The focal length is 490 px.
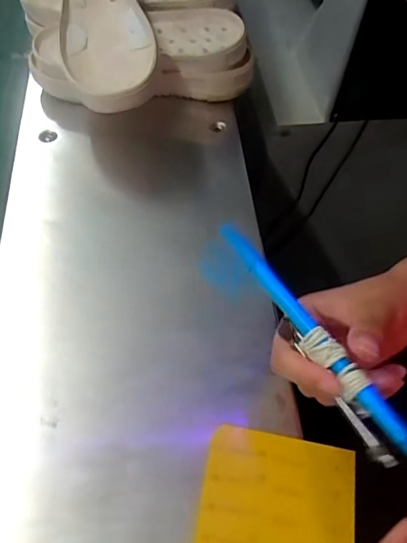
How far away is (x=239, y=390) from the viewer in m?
0.365

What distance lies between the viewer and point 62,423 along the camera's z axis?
0.349 metres

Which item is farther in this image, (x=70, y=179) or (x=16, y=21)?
(x=16, y=21)

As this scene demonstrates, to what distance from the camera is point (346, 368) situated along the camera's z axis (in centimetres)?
26.0

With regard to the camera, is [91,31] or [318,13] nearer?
[91,31]

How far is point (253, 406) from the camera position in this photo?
361 millimetres

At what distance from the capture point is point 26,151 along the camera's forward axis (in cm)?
57.9

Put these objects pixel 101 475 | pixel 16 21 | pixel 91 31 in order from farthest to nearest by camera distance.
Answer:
pixel 16 21 → pixel 91 31 → pixel 101 475

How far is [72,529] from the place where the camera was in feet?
1.025

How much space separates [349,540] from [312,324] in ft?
0.482

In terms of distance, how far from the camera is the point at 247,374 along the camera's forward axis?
14.55 inches

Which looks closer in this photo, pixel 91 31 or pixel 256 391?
pixel 256 391

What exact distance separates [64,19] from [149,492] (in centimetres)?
44.8

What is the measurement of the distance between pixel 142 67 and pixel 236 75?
114mm

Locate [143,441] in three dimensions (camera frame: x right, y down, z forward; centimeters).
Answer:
(-4.2, 11.7, 34.4)

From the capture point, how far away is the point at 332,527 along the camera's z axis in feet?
1.044

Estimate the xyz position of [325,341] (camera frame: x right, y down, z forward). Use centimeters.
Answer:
(6.6, 3.7, 26.8)

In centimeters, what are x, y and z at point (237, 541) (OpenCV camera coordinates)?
(2.1, 16.8, 31.4)

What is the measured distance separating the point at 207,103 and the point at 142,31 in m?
0.103

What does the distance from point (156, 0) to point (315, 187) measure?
0.300 meters

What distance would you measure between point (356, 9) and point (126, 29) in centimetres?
26.8

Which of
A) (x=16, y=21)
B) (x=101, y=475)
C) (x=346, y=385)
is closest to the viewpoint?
(x=346, y=385)

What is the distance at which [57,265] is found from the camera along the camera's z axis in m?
0.410
